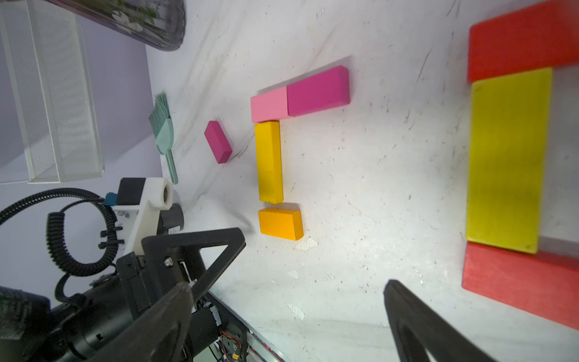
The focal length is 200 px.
> Tell me the distance from the viewpoint to the point at (486,165). I need it in m.
0.117 m
> Depth ordering question: the point at (181,322) in front of the point at (68,344) relative to the camera? Reply YES or NO.
YES
> State how much farther from the camera the point at (194,128) is than the point at (382,57). I need it in m.
0.237 m
> Hey, which is nearer the camera, the point at (509,261) or the point at (424,334)?
the point at (424,334)
> Between the point at (382,57) and the point at (68,344), what's the distance, in m?
0.334 m
